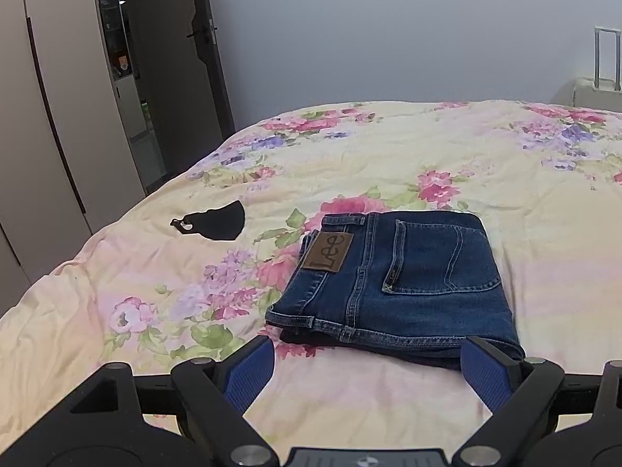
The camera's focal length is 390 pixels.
Is the claim 'the black mask is not on the right side of the photo' correct?
A: no B: yes
B: yes

To drag the black mask away from the centre of the photo, which way should it be pulled, left or right?
A: left B: right
A: left

